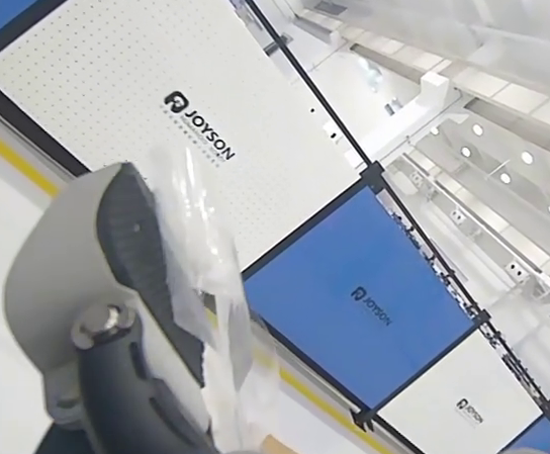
Estimate how far from the lens the surface at (x=366, y=336) is.

3.02 metres

How much distance lies between the surface at (x=409, y=446) and the surface at (x=366, y=336), point to point?

1.13 metres

the surface at (x=433, y=97) further than 20 metres from cam
Write 1 for yes and 0 for no.

0

Find the depth of the surface at (x=409, y=446).

3.53 metres

Can you tell me whether the surface at (x=383, y=208) or the surface at (x=480, y=195) is closer to the camera?

The surface at (x=383, y=208)

Depth of the surface at (x=363, y=382) from the viewer?

3.18 metres

Please report the distance between the lens and the surface at (x=315, y=251).

2.69 metres

